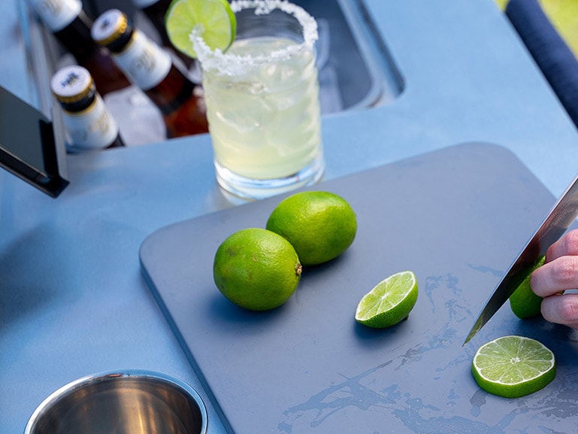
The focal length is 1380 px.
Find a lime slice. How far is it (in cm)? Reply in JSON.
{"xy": [513, 366], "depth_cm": 72.4}
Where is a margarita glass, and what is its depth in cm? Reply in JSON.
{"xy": [264, 100], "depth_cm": 80.7}
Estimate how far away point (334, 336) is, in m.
0.755
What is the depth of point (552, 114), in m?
0.930
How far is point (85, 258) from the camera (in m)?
0.825
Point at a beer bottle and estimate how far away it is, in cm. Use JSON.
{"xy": [65, 20], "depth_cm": 94.8}
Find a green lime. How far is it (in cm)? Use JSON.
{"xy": [315, 225], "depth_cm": 77.5}
